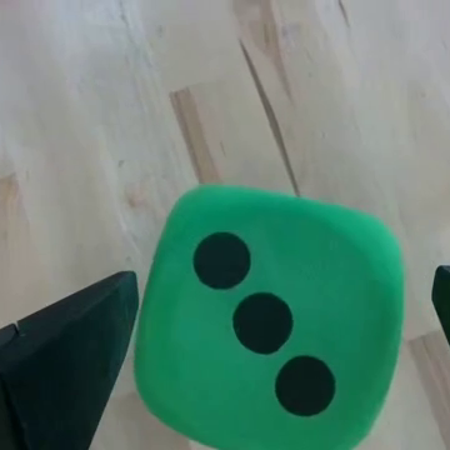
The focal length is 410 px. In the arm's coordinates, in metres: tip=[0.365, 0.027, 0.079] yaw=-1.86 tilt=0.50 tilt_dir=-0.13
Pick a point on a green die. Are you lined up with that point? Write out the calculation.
Green die: at (271, 320)
Spot straight below the gripper: (295, 290)
Offset right in the picture ≈ -0.007 m
Offset up in the picture ≈ -0.008 m
Picture right, in the arm's axes = (cos(yaw), sin(yaw)) = (cos(-1.86), sin(-1.86)) = (-0.285, -0.958)
Picture up, in the arm's axes = (-sin(yaw), cos(yaw)) = (0.958, -0.285)
Move = offset right × picture right + offset up × picture up = -0.007 × (-0.285, -0.958) + (-0.008) × (0.958, -0.285) = (-0.006, 0.009) m
New position = tip + move = (0.365, 0.027) + (-0.006, 0.009) = (0.359, 0.036) m
Distance to move = √((-0.006)² + 0.009²) = 0.011 m
Lined up (within 0.02 m)? 0.011 < 0.02, so yes
